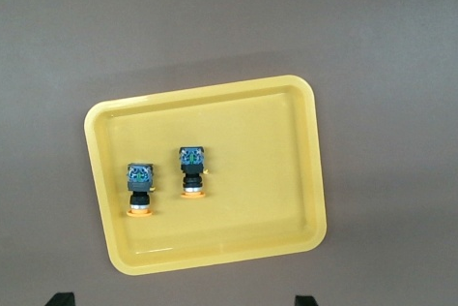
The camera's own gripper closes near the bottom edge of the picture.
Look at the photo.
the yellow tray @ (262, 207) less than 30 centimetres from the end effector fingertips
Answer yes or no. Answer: No
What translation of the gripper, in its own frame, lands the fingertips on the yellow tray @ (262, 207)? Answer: Right 9.1 centimetres / down 5.1 centimetres / forward 42.1 centimetres
